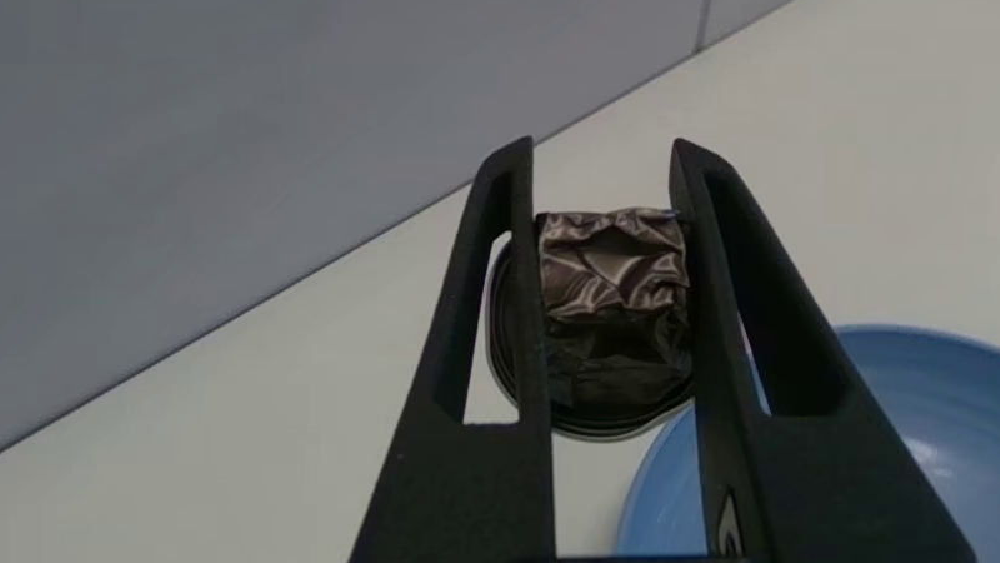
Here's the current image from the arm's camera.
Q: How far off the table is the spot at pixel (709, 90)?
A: Around 0 millimetres
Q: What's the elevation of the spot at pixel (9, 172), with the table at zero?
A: Around 113 millimetres
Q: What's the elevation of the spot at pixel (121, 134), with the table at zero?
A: Around 108 millimetres
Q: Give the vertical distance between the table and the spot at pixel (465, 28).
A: Around 86 millimetres
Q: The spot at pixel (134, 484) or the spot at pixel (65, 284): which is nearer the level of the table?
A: The spot at pixel (134, 484)
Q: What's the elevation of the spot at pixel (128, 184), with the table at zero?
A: Around 89 millimetres
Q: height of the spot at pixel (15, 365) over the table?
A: Around 38 millimetres
